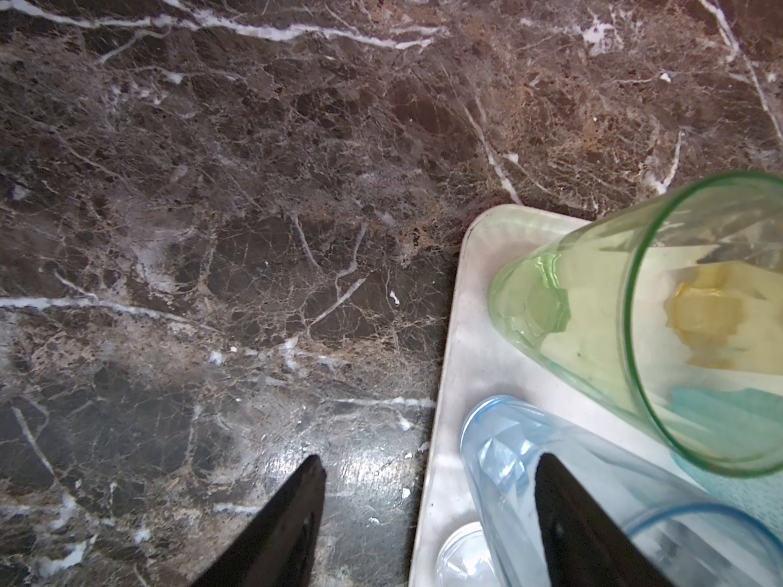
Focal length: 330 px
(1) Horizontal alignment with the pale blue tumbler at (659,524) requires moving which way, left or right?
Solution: right
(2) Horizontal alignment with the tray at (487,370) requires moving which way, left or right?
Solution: right
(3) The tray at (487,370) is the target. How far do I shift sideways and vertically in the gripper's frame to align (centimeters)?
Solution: 4.3 centimeters right, 6.4 centimeters down
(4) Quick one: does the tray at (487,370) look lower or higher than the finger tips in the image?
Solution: higher
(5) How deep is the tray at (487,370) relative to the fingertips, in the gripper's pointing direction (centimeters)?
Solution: approximately 11.7 centimeters
